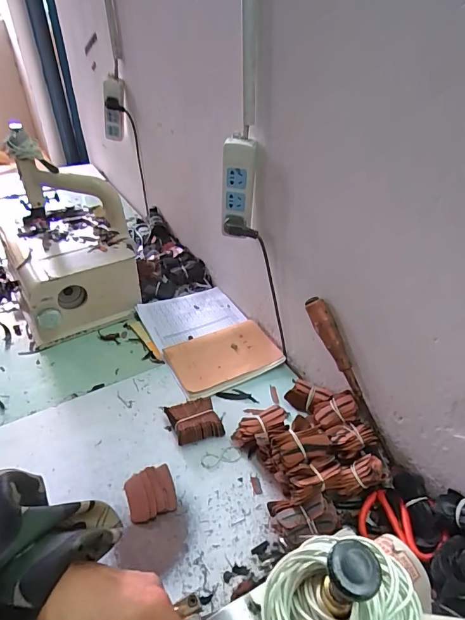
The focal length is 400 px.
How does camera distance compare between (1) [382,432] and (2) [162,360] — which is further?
(2) [162,360]

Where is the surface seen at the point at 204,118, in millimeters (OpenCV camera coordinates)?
(-64, -431, 893)

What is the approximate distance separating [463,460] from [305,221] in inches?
16.51

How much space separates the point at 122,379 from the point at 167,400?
108mm

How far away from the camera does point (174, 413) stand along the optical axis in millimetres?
650

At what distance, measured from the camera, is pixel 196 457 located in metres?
0.620

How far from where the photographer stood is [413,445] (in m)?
0.560

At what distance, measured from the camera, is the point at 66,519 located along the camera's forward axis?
307 millimetres

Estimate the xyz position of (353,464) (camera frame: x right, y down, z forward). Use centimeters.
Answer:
(17.4, 22.1, 56.8)

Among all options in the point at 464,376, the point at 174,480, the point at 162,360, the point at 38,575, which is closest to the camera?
the point at 38,575

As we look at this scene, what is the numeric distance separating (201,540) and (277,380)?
1.023 feet

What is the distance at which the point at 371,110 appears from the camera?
50.4cm

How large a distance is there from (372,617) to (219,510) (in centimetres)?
41.6

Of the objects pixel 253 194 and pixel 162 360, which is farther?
pixel 162 360

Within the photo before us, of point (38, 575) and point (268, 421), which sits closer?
point (38, 575)

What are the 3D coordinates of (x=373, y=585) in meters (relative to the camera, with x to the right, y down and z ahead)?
(0.060, 0.116, 0.168)

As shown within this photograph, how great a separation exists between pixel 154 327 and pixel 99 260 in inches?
7.01

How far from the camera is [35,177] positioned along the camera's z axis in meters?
0.873

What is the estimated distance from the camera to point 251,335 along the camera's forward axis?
32.23 inches

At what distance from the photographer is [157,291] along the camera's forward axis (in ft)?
3.072

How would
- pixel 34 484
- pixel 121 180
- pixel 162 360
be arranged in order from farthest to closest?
pixel 121 180
pixel 162 360
pixel 34 484

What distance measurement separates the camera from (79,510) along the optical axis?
31.3 cm

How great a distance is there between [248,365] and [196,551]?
1.093 feet
